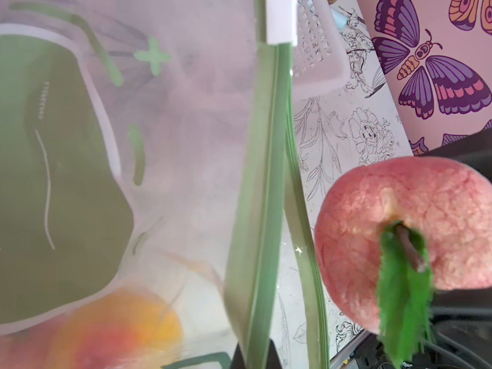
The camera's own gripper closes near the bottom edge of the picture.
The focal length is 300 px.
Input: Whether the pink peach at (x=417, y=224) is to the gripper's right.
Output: Yes
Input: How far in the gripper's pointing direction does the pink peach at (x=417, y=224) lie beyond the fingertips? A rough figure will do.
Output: It's 2 centimeters.
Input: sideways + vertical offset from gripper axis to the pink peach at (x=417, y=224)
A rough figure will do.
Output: It's 5 centimeters to the right and 3 centimeters up.
